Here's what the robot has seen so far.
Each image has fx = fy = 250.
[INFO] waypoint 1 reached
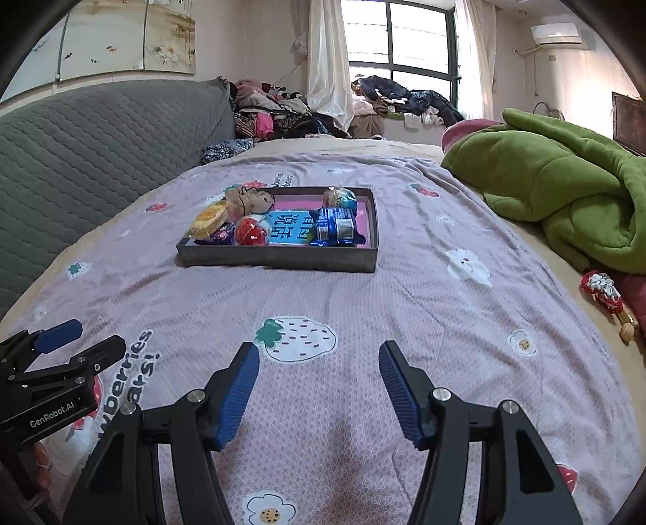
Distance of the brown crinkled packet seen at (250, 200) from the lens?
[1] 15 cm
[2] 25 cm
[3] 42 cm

3

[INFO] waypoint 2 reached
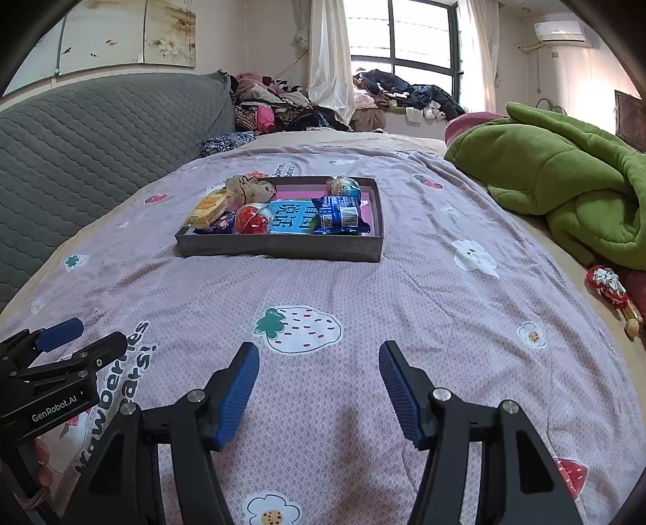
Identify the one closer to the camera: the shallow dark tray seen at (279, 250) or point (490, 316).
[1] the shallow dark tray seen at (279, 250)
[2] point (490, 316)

2

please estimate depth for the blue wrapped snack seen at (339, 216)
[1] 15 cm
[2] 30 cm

2

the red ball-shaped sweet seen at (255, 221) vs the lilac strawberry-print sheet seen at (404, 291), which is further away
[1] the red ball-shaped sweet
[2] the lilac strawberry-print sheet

1

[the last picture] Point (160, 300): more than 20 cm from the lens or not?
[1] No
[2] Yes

2

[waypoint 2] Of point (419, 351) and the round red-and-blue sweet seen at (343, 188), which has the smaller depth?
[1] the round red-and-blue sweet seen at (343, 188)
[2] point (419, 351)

2

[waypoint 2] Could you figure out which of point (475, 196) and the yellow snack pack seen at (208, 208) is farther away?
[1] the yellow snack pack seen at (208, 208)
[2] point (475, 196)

2

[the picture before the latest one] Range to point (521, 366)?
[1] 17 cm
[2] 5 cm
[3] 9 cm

1

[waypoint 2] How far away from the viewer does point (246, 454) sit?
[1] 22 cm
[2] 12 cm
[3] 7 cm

2

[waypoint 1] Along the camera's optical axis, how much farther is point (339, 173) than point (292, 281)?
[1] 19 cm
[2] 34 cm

2

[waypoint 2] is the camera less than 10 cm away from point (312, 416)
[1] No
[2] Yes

1

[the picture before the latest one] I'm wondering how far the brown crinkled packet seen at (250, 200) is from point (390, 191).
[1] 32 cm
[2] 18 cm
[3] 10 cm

1

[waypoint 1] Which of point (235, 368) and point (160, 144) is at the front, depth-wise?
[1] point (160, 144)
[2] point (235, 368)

2

